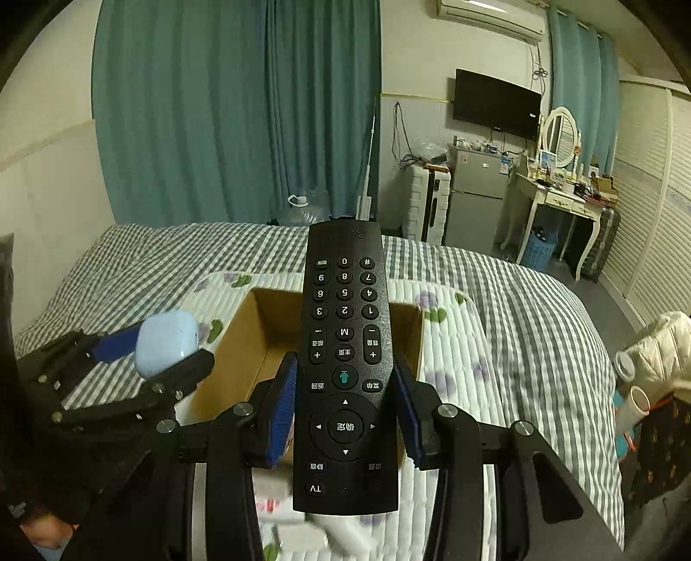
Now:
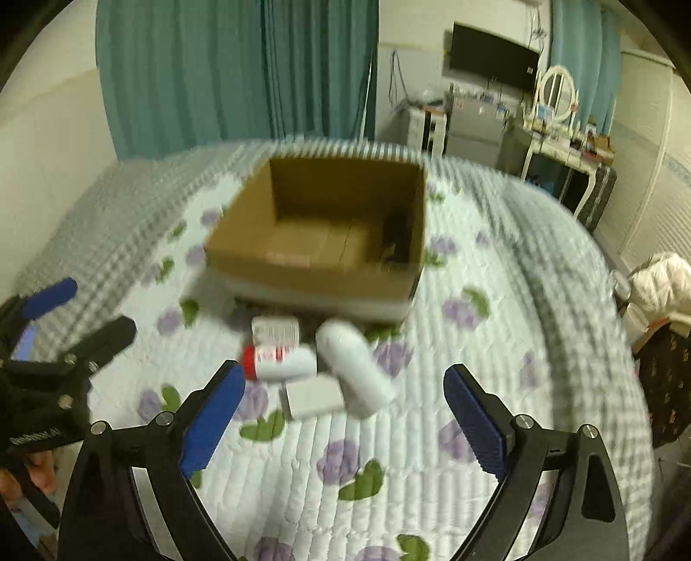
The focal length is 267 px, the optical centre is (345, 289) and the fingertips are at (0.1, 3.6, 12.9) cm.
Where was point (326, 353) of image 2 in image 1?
[314, 516]
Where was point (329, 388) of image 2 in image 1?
[316, 534]
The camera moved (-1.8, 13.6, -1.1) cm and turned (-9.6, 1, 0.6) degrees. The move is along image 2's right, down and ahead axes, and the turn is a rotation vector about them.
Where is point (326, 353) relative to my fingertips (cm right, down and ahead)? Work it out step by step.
In image 1: (314, 516)
Lens distortion: too large to triangulate
Estimated depth: about 25.9 cm
Right of the camera: about -1.8 cm
Down from the camera: about 6.4 cm
From the fingertips = (right, down, depth) - fingertips = (-1.8, 6.4, 25.9) - (0.1, 3.6, 12.9) = (-1.9, 2.8, 13.0) cm
Between the fingers? no
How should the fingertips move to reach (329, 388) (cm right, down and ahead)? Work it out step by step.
In image 1: (316, 534)
Lens distortion: too large to triangulate
Estimated depth: about 25.2 cm
Right of the camera: about -1.5 cm
Down from the camera: about 9.8 cm
From the fingertips = (right, down, depth) - fingertips = (-1.5, 9.8, 25.2) - (0.1, 3.6, 12.9) = (-1.6, 6.2, 12.3) cm
Between the fingers? no
